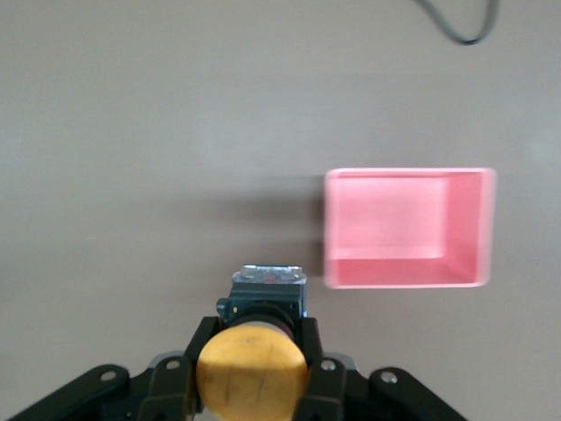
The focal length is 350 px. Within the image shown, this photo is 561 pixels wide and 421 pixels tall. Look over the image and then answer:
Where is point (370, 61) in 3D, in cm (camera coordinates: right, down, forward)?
(9.4, -15.5, 35.8)

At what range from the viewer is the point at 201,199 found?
1.227ft

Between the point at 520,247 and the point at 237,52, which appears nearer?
the point at 237,52

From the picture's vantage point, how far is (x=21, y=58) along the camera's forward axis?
35.5 centimetres

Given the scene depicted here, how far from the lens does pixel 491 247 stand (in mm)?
383

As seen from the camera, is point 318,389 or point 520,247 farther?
point 520,247

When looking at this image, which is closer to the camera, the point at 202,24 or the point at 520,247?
the point at 202,24

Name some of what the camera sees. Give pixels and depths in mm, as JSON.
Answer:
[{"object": "yellow button", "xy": [251, 373], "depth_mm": 113}]

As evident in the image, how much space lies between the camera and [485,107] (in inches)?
14.34

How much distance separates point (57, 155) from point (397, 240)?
377mm

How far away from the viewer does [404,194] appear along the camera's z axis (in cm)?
37.3

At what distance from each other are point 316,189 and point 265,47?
0.509ft

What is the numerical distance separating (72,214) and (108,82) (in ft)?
0.48

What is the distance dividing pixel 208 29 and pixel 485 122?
307 mm

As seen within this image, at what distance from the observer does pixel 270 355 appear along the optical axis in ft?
0.37

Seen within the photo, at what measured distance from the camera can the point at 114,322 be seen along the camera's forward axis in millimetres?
389

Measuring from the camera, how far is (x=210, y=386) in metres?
0.12

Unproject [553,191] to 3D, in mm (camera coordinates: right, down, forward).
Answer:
(301, -21, 376)
